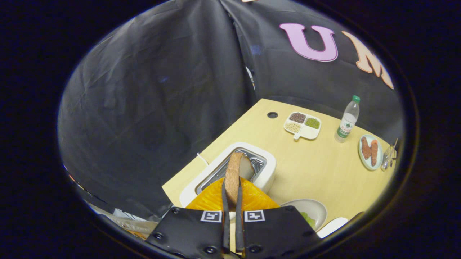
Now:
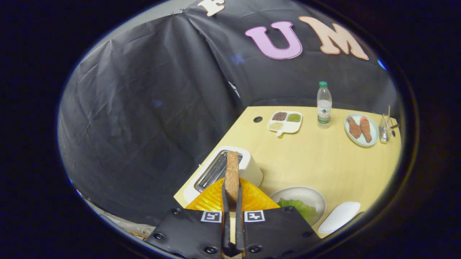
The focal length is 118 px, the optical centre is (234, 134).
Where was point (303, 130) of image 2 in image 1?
[320, 139]
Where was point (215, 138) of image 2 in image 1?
[219, 124]
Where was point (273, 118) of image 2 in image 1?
[290, 117]
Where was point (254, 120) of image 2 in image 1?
[268, 114]
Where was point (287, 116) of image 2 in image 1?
[306, 119]
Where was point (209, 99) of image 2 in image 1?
[222, 82]
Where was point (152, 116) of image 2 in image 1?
[154, 90]
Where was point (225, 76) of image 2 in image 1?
[244, 61]
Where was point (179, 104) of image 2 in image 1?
[188, 81]
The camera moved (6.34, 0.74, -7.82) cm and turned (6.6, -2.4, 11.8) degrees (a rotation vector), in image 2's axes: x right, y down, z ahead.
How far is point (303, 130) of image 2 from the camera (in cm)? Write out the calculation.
Match in image 1: (320, 139)
Lens distortion: too large to triangulate
Depth by eye ≈ 45.2 cm
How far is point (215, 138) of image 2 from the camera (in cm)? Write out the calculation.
Match in image 1: (219, 124)
Lens distortion: small
Without the rotation = (219, 124) rotated by (-6.6, 2.4, -11.8) degrees = (224, 140)
Shift in x = 224 - 215 = 9 px, too small to triangulate
Depth by eye ≈ 88.1 cm
